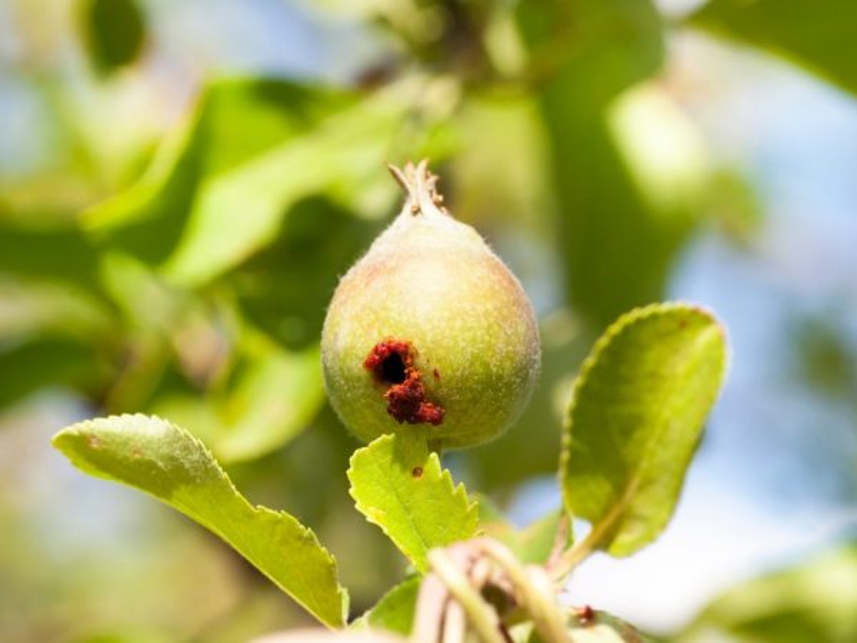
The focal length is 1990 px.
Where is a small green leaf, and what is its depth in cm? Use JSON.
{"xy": [207, 503], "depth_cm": 22.2}
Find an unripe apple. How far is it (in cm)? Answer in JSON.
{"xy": [430, 330], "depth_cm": 21.7}
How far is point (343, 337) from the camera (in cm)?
22.1
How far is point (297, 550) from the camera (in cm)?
22.1
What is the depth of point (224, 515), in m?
0.223
